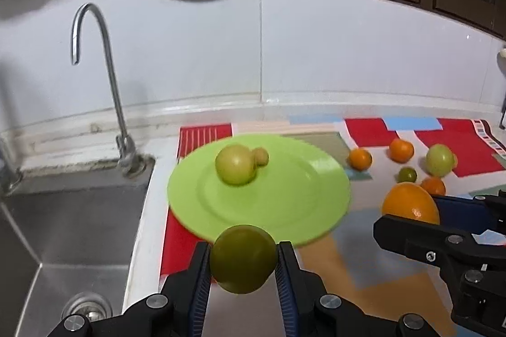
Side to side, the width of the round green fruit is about 27 mm.
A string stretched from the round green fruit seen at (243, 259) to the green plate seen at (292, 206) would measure 221 mm.
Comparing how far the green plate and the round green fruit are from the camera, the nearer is the round green fruit.
